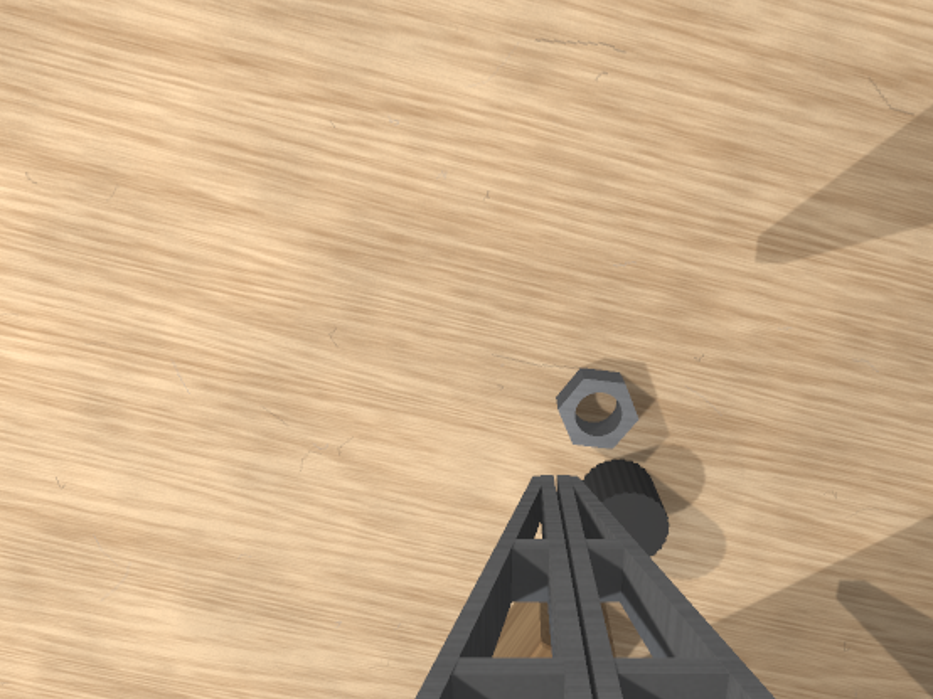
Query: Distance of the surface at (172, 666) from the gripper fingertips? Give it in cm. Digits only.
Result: 24.4
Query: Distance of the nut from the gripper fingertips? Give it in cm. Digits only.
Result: 10.7
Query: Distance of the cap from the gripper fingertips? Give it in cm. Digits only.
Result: 9.9
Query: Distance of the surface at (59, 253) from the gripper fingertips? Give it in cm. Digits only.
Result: 20.4
